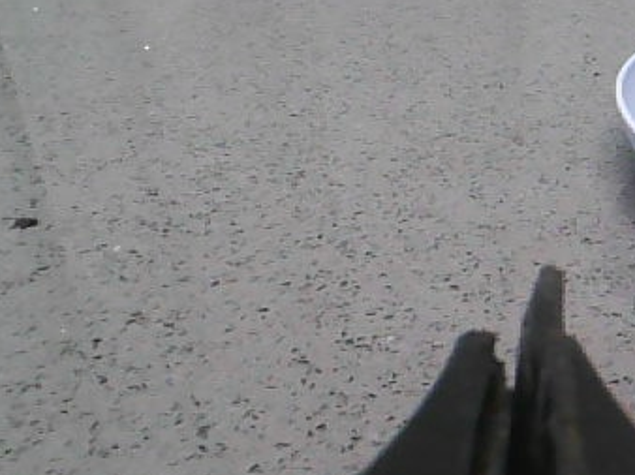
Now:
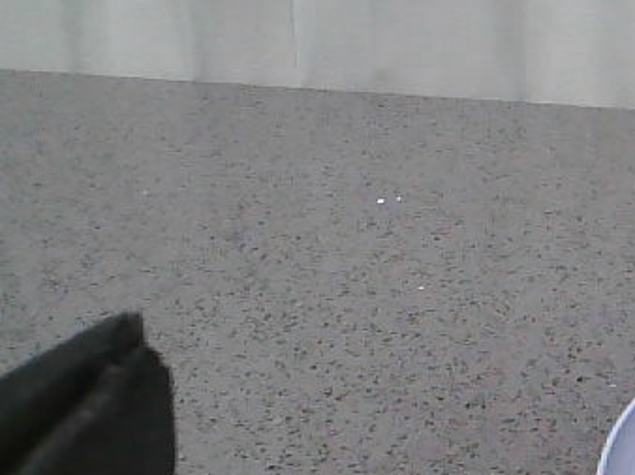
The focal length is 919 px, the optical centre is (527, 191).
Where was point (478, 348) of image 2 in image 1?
[494, 57]
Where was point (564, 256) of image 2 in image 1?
[577, 10]
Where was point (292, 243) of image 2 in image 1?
out of view
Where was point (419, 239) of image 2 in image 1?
out of view
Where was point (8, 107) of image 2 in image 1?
out of view
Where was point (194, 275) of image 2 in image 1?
[209, 14]
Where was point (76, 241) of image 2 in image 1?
out of view
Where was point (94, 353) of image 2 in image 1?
on the gripper
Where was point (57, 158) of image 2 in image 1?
out of view
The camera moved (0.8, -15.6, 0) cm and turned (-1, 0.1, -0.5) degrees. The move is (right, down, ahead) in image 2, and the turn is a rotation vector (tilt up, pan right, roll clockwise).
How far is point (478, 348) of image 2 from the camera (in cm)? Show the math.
Same point in image 1: (494, 57)
Lens distortion: small
Corrected for the turn = (494, 57) rotated by (1, -0.1, 0.5) degrees = (494, 40)
Parallax in y = 40 - 348 = -308 px
Pixels from centre = 40 - 191 = -151 px
Depth = (focal length · move down - pixels from centre · move ahead) / parallax = (919 · (-15.6) - (-151) · 0) / (-308) = (-14336.4 - 0) / (-308) = -14336.4 / (-308) = 46.5 cm
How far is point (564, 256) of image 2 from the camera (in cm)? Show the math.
Same point in image 1: (577, 10)
Lens distortion: small
Corrected for the turn = (577, 10) rotated by (1, -0.1, 0.5) degrees = (577, -6)
Parallax in y = -6 - 256 = -262 px
Pixels from centre = -6 - 191 = -197 px
Depth = (focal length · move down - pixels from centre · move ahead) / parallax = (919 · (-15.6) - (-197) · 0) / (-262) = (-14336.4 - 0) / (-262) = -14336.4 / (-262) = 54.7 cm
